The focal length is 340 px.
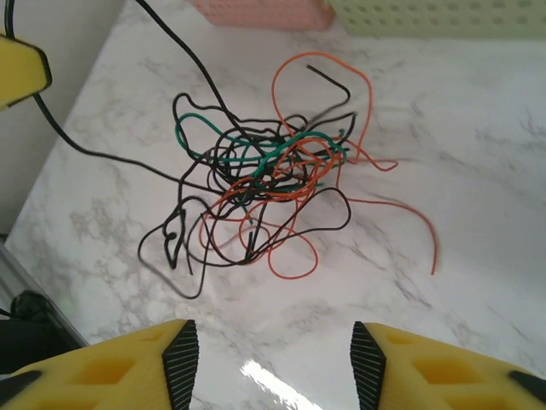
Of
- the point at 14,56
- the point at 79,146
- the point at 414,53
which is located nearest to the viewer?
the point at 14,56

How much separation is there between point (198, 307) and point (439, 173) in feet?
0.82

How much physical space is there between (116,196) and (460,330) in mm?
424

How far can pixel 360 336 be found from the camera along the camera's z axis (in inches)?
3.34

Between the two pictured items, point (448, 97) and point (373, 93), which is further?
point (373, 93)

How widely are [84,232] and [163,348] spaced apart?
470 mm

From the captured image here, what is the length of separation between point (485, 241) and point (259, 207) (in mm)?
188

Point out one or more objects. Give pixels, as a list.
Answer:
- cables [273,171]

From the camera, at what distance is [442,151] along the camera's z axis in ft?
0.84

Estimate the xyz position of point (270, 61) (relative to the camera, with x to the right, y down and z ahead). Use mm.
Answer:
(-4, -167, 383)

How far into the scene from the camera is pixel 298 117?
1.110 ft

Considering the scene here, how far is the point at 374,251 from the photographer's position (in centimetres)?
26.2

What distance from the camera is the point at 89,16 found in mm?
637

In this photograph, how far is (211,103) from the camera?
0.41m

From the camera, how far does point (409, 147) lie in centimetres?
27.1

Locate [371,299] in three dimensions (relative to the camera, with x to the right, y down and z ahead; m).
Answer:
(0.074, 0.069, 0.252)

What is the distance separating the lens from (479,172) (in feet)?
0.79

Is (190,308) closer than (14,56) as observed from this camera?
No
